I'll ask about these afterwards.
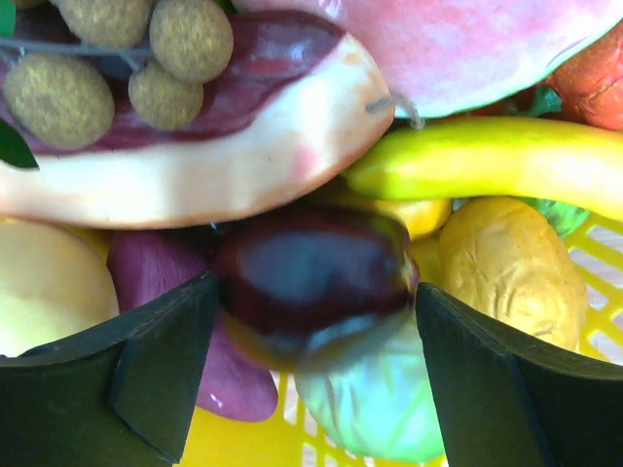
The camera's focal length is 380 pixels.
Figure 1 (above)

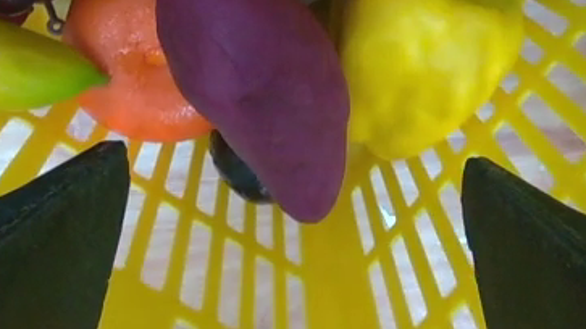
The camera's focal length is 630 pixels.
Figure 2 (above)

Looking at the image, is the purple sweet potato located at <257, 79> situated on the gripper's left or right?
left
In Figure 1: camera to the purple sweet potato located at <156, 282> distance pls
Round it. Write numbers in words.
fifteen centimetres
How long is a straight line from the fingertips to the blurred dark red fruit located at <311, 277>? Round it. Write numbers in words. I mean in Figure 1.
two centimetres
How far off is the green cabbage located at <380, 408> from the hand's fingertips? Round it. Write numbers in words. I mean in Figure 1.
seven centimetres
